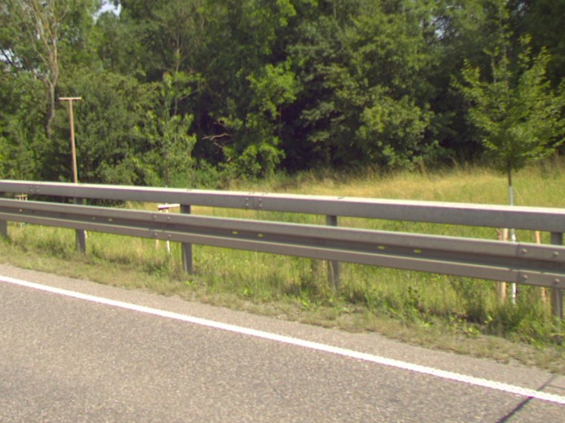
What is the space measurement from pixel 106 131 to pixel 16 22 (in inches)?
579

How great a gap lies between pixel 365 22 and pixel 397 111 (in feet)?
29.8

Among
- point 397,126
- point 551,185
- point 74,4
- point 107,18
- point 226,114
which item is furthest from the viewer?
point 107,18

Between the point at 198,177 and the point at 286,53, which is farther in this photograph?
the point at 286,53

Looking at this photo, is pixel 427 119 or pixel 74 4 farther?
pixel 74 4

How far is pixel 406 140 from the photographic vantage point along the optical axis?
105 feet

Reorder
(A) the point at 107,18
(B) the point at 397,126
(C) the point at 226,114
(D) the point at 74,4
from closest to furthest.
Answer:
(B) the point at 397,126 < (C) the point at 226,114 < (D) the point at 74,4 < (A) the point at 107,18

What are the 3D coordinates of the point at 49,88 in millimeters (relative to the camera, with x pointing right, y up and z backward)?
(-14337, 7294, -41505)

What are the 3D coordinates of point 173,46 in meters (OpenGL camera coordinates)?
(-6.92, 10.13, -43.19)

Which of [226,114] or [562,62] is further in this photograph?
[226,114]

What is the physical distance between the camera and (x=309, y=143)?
40.2 meters

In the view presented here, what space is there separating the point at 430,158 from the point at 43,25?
2368 centimetres

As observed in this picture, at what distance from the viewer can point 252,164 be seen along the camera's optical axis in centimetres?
3871

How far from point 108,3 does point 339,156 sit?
104ft

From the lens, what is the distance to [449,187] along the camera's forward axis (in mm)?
28857

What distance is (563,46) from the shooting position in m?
28.7

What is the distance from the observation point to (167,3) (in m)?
56.0

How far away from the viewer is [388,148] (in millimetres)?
32050

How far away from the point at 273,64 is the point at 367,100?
40.3 feet

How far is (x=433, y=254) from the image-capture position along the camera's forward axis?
59.7 feet

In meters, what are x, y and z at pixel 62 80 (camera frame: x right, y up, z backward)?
(-13.64, 7.87, -41.88)

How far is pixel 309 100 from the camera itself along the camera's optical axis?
40577mm

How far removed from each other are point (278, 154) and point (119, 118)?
30.1 feet
